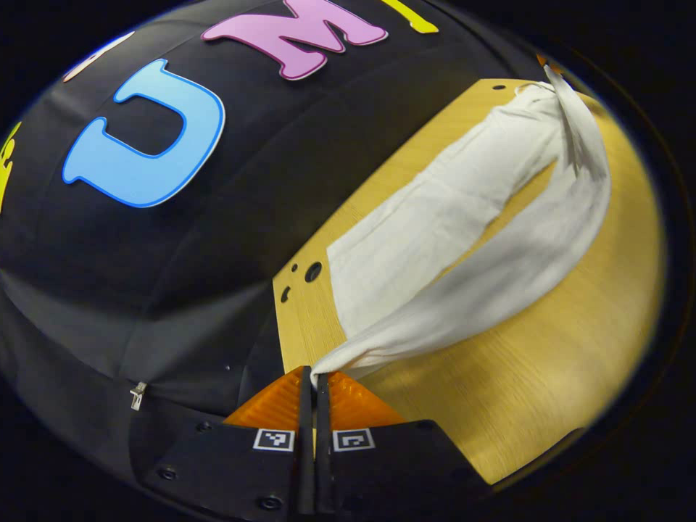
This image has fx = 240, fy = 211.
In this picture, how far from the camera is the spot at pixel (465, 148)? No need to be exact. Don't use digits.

Thirty-six centimetres.

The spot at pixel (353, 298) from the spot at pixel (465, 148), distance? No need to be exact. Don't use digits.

Thirty-nine centimetres.

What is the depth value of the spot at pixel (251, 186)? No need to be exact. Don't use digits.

Forty-two centimetres.

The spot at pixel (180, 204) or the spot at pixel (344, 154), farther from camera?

The spot at pixel (344, 154).

